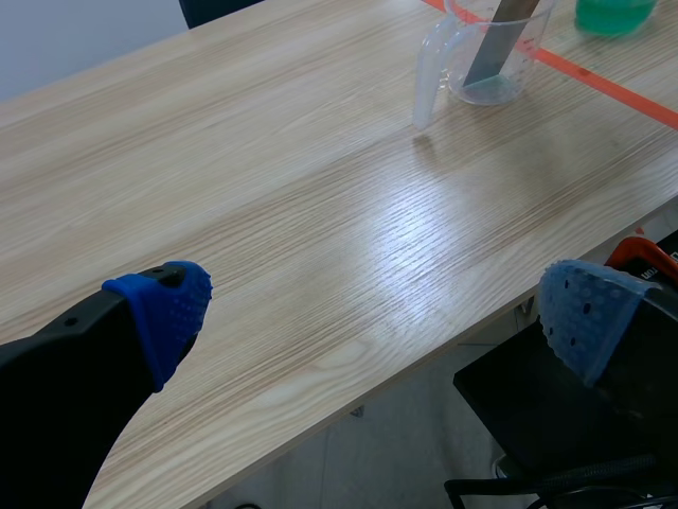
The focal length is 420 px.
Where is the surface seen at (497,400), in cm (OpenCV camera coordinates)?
(17.9, 15.9, 48.0)

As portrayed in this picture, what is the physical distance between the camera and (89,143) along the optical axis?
1.518 feet

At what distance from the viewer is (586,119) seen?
379 millimetres

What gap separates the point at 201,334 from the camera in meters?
0.300

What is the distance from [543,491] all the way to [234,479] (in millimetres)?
337

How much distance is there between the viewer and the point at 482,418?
0.480 meters

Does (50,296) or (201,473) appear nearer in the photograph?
(201,473)

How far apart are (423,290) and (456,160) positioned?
0.453 ft

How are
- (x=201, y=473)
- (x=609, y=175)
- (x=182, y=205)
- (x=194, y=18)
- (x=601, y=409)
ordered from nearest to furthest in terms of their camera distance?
(x=201, y=473) < (x=609, y=175) < (x=182, y=205) < (x=601, y=409) < (x=194, y=18)

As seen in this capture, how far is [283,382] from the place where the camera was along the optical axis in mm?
272

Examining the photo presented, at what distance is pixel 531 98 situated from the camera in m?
0.407

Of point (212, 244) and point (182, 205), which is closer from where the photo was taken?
point (212, 244)

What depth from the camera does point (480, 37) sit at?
13.69 inches

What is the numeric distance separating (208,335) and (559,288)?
0.252m

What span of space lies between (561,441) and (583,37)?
0.443m

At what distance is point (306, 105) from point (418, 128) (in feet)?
0.429

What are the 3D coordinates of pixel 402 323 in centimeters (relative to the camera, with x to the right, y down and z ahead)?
(4.1, 4.2, 28.5)

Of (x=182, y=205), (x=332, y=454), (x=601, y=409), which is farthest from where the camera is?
(x=332, y=454)

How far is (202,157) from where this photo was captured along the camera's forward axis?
42.1cm

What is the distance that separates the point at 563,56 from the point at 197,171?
400 millimetres

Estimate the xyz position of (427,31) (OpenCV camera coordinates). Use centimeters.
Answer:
(10.5, -28.6, 51.1)

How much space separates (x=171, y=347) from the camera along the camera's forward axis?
0.100 m

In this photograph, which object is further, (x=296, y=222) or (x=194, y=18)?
(x=194, y=18)
